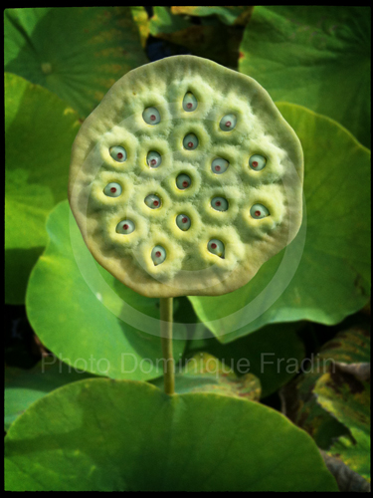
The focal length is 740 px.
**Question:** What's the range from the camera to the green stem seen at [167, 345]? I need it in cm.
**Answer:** 37.6 cm.

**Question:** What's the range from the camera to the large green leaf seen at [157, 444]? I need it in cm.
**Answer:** 40.4 cm.

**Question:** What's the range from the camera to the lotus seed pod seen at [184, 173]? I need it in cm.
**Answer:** 32.3 cm.

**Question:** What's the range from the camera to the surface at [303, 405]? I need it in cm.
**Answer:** 47.6 cm.

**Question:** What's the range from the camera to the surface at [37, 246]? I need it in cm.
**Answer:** 50.9 cm.

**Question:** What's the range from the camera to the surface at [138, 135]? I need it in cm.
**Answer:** 32.1 cm.

